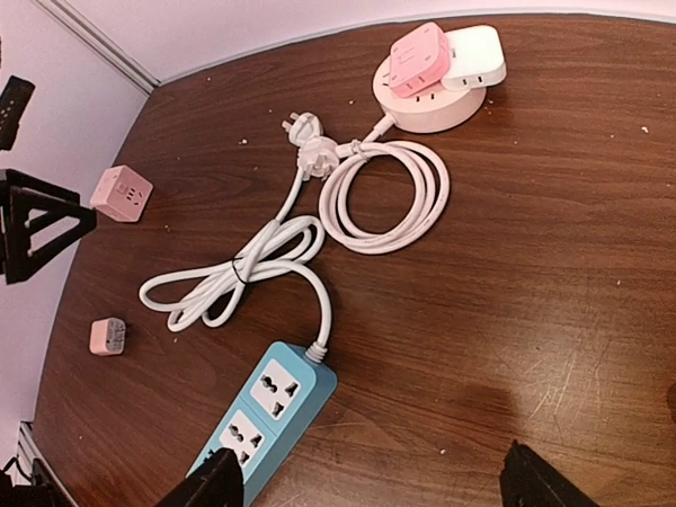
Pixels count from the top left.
Question: If I put my fingers on the left side of the white plug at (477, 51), from the camera's view, are they between the white plug and the teal power strip?
Answer: yes

Question: After turning the image 90 degrees clockwise, is the white plug below or above the teal power strip?
Answer: below

